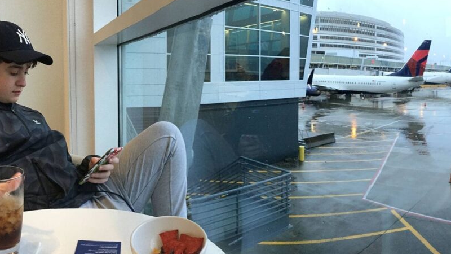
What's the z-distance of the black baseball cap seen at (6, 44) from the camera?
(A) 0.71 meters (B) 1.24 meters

B

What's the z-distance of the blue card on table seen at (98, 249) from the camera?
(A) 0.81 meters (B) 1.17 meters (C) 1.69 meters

A

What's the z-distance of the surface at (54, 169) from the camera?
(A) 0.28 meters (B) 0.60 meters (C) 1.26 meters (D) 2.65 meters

C

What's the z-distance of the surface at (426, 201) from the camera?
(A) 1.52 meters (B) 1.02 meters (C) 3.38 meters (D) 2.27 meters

A

